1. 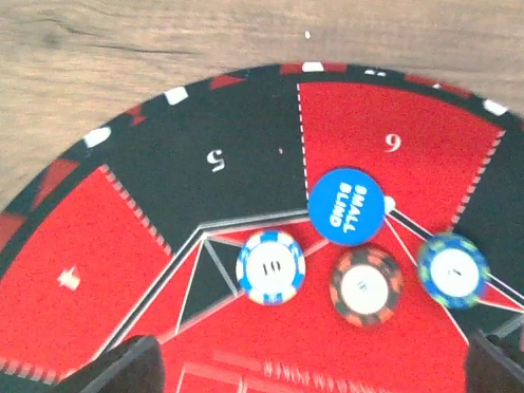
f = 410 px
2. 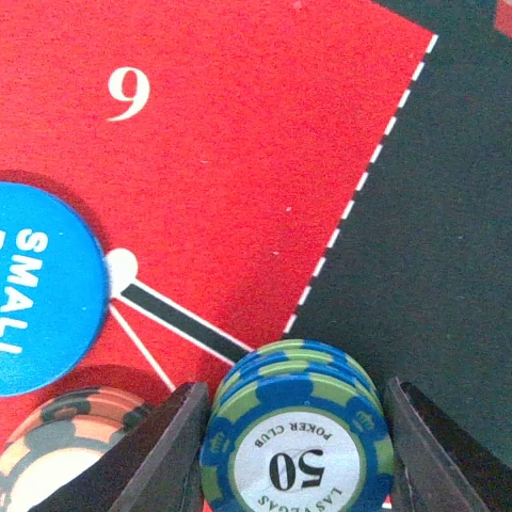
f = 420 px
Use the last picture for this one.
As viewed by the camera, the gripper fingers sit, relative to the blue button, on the right.
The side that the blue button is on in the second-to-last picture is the right.
